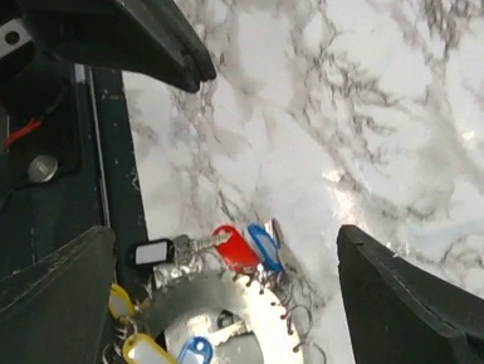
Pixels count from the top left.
<question>If someone looked at this image through the back of the sheet, on which side of the red key near x=238, y=255 would they see the yellow tag near x=121, y=307, right or left?
1: right
2: left</question>
<answer>1</answer>
<question>Someone faces the lens and wants the red key near x=238, y=255. Starting from the yellow tag near x=121, y=307, which way should they reach, their right or left?
1: left
2: right</question>
<answer>1</answer>
<question>A curtain is lowered over the photo from its top edge. Which of the red key near x=238, y=255 or the blue tag near x=196, y=352 gets covered first?
1: the blue tag
2: the red key</question>
<answer>2</answer>
